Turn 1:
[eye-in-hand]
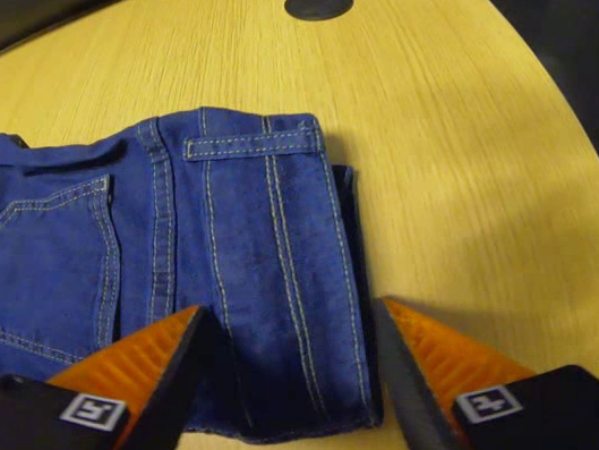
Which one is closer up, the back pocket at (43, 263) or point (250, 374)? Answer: point (250, 374)
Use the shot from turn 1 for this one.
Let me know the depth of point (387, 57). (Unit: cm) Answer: 21.6
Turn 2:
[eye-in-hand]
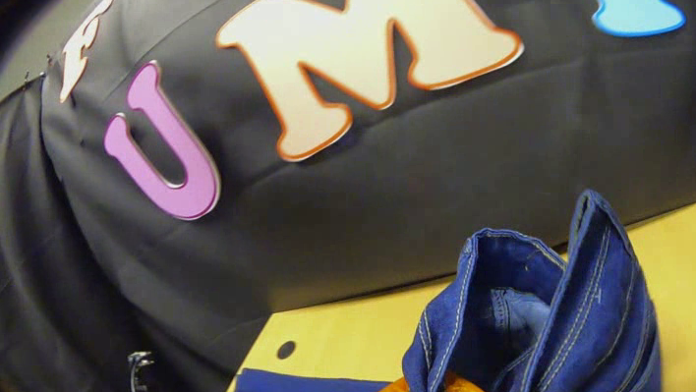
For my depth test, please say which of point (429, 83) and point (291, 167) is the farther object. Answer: point (291, 167)
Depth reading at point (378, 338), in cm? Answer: 45.3
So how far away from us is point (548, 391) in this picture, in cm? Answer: 7.9
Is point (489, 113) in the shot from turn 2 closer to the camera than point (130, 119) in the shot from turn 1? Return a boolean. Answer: false
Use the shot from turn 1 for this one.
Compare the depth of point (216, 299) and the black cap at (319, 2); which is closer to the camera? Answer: point (216, 299)
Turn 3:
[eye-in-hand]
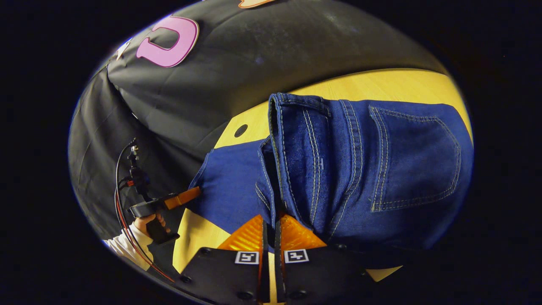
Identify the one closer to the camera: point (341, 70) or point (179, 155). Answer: point (341, 70)
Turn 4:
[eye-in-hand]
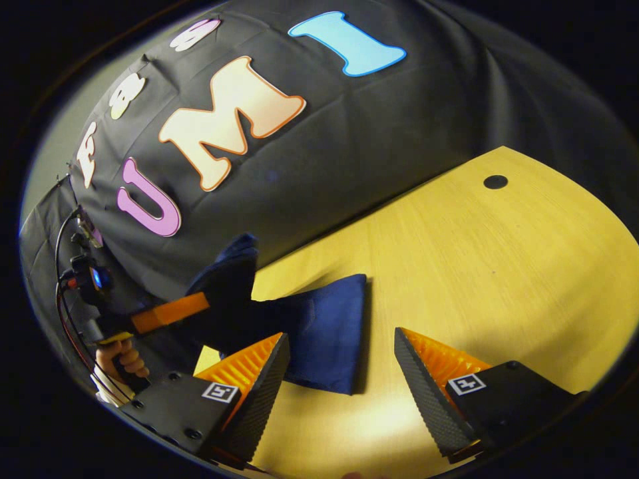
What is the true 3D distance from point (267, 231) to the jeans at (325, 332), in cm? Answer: 36.1
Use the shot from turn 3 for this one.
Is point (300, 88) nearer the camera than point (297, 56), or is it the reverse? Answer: point (297, 56)
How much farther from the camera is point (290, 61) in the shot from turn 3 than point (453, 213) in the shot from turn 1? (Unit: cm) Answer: 8.4
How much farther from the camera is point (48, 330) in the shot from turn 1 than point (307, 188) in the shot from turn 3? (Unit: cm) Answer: 6.0
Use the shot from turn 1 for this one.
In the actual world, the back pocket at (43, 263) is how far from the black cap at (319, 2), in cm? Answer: 29.9
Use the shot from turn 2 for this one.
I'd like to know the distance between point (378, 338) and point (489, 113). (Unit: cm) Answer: 41.0
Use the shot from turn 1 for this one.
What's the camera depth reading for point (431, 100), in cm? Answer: 19.9
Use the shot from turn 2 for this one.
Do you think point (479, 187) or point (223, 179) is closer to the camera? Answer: point (479, 187)
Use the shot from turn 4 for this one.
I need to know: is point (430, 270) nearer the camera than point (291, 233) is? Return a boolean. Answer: true
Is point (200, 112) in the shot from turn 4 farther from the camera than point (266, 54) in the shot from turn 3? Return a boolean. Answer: true
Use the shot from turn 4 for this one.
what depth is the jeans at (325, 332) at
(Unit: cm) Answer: 30.9
